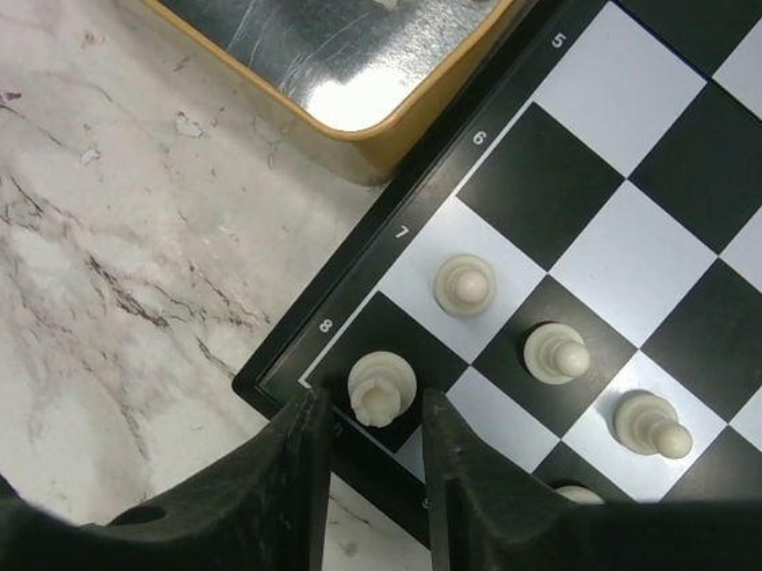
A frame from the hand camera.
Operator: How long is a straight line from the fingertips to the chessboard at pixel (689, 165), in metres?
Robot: Looks like 0.101 m.
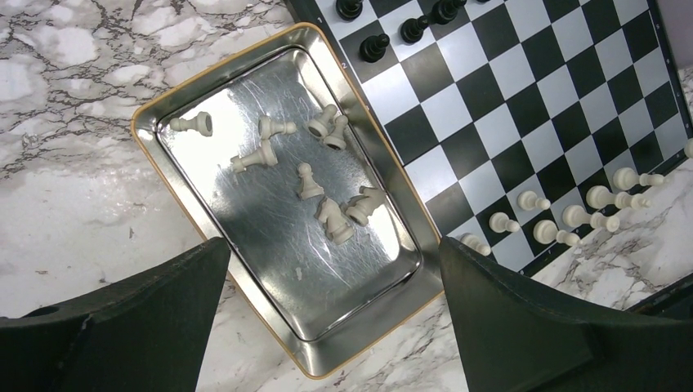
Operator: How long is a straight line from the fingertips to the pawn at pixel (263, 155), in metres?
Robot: Looks like 0.109 m.
